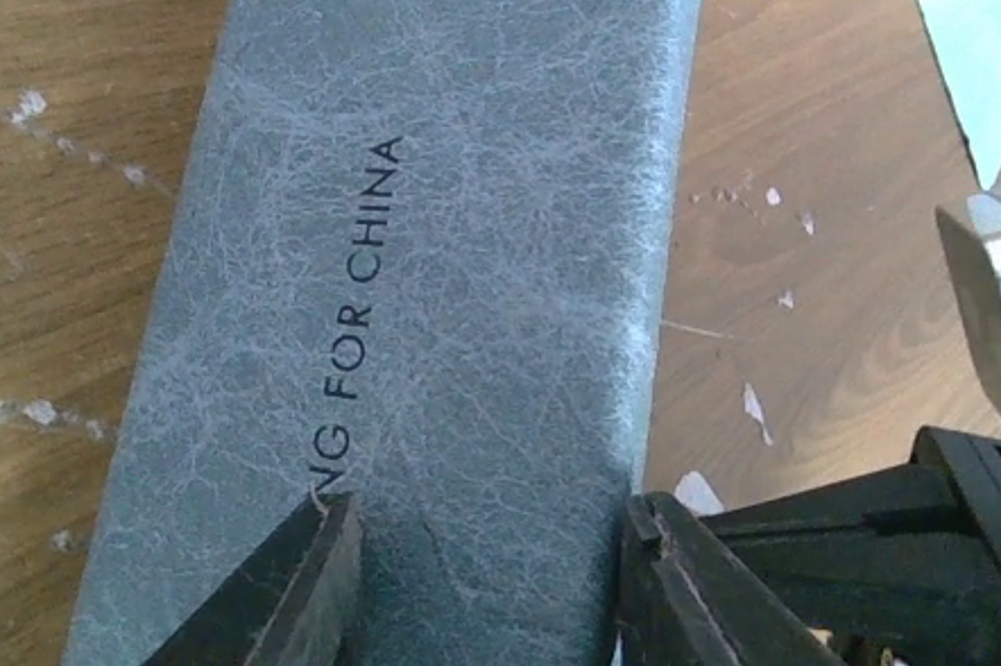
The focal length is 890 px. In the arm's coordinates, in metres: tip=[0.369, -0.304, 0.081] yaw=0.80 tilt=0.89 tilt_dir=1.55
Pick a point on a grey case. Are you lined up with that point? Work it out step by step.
Grey case: pixel (408, 295)
Where the gripper would land if it went straight down: (490, 550)
Error right in the image ≈ -0.004 m
Error up in the image ≈ 0.027 m
Image right, in the arm's axes = (cos(yaw), sin(yaw)) = (cos(0.80), sin(0.80)) = (0.697, 0.717)
Image up, in the arm's axes = (-sin(yaw), cos(yaw)) = (-0.717, 0.697)
Move = error right · image right + error up · image up = -0.004 · (0.697, 0.717) + 0.027 · (-0.717, 0.697) = (-0.022, 0.016) m
New position = tip + move = (0.369, -0.304) + (-0.022, 0.016) = (0.347, -0.288) m
Distance to move = √((-0.022)² + 0.016²) = 0.027 m
Lined up (within 0.02 m)? 0.027 ≥ 0.02, so no
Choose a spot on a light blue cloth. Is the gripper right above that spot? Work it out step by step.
Light blue cloth: pixel (993, 16)
Where the gripper would land if it went straight down: (490, 550)
Error right in the image ≈ 0.357 m
Error up in the image ≈ 0.160 m
Image right, in the arm's axes = (cos(yaw), sin(yaw)) = (cos(0.80), sin(0.80)) = (0.697, 0.717)
Image up, in the arm's axes = (-sin(yaw), cos(yaw)) = (-0.717, 0.697)
Move = error right · image right + error up · image up = 0.357 · (0.697, 0.717) + 0.160 · (-0.717, 0.697) = (0.134, 0.367) m
New position = tip + move = (0.369, -0.304) + (0.134, 0.367) = (0.503, 0.063) m
Distance to move = √(0.134² + 0.367²) = 0.391 m
Lined up (within 0.02 m)? 0.391 ≥ 0.02, so no
